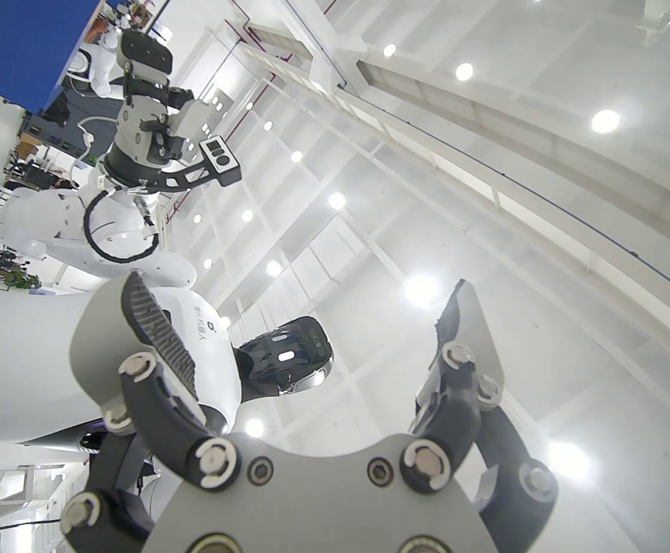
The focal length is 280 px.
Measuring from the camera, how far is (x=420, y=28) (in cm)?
476.7

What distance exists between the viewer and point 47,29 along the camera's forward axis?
736mm

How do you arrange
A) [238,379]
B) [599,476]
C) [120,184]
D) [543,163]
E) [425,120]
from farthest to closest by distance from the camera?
[425,120], [543,163], [599,476], [238,379], [120,184]

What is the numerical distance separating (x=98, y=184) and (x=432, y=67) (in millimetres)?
5547

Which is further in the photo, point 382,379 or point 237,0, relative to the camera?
point 237,0

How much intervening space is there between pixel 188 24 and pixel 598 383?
978.5 cm

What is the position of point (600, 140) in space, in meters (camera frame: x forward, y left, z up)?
(2.771, -2.711, 1.388)

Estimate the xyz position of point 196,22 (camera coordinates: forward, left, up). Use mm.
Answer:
(6100, 3273, 6027)

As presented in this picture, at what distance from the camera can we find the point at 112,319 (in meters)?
0.076

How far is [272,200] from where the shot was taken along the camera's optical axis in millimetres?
6341

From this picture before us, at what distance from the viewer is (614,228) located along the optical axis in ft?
9.252

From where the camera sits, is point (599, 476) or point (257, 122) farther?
point (257, 122)

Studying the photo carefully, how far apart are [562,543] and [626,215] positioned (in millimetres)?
3206

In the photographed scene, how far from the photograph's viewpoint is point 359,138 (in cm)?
555.8

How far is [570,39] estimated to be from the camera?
10.919 feet

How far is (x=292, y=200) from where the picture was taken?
5975mm

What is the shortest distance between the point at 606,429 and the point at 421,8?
6795 mm

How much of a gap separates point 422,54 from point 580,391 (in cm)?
529.7

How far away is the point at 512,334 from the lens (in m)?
3.262

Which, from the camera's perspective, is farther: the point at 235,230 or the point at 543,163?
the point at 235,230

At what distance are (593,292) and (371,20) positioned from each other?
6393 mm

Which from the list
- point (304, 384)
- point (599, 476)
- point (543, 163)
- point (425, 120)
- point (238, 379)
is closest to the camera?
point (238, 379)

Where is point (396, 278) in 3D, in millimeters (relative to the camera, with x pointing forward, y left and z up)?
(4279, -920, -27)
